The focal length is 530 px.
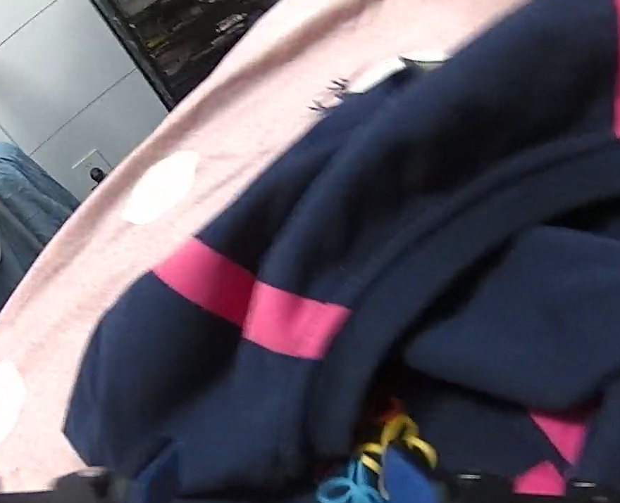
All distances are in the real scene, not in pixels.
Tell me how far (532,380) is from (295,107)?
10.37 inches

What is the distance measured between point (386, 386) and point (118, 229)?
29.4 cm

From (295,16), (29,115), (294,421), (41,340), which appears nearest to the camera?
(294,421)

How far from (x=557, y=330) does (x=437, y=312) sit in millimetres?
36

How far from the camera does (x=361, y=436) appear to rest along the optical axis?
0.503 feet

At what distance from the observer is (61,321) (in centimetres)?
34.6

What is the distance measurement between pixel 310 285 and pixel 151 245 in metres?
0.197

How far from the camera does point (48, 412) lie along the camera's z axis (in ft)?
0.925

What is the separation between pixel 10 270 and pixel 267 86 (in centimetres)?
62.2

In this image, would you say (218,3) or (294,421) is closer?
(294,421)

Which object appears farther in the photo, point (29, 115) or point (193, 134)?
point (29, 115)

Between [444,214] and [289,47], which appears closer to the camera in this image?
[444,214]

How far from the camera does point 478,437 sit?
13.7 centimetres

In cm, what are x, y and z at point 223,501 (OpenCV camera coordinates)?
(-2.9, 8.5, 16.3)

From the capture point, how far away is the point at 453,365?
0.142 meters

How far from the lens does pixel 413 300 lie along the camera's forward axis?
14.8 centimetres

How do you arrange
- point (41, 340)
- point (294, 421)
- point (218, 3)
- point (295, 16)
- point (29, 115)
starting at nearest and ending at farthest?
point (294, 421), point (41, 340), point (295, 16), point (218, 3), point (29, 115)

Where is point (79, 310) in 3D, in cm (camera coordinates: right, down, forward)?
(-16.1, 3.8, 34.0)

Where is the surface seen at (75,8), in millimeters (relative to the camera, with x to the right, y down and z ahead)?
(-596, -661, 1176)

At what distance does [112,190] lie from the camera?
42.1 cm

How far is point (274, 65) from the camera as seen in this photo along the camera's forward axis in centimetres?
39.9

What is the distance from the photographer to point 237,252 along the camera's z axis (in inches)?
7.16

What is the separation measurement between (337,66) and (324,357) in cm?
25.4
